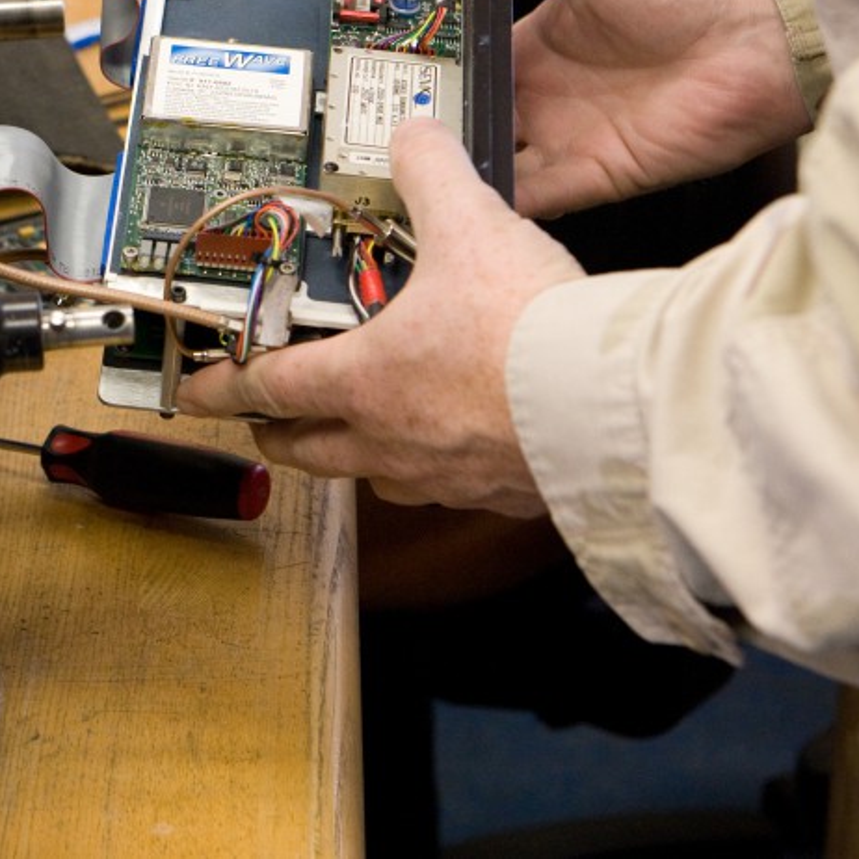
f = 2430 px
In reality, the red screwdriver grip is 28mm wide.
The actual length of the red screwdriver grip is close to 90mm.
